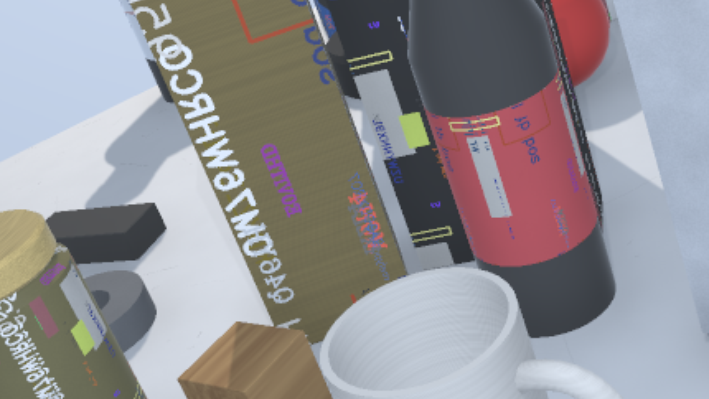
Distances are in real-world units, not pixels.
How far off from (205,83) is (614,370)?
21.6cm

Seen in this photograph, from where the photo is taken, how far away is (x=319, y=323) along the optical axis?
0.561m

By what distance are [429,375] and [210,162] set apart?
0.157 m

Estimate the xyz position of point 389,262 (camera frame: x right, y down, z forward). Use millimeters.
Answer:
(17, 31, 551)

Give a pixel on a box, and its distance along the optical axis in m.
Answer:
(261, 103), 0.509 m

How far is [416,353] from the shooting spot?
0.418 metres

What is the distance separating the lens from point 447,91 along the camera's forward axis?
1.496 feet

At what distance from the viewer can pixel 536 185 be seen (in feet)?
1.543

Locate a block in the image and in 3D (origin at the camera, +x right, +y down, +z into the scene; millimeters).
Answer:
(107, 231), at (-152, 20, 716)

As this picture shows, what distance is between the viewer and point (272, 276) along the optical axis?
547mm

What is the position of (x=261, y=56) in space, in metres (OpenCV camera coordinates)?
(-0.041, -0.063, 0.499)

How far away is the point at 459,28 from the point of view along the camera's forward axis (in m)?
0.444

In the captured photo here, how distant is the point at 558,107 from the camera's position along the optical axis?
1.532ft

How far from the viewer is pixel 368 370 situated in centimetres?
40.8
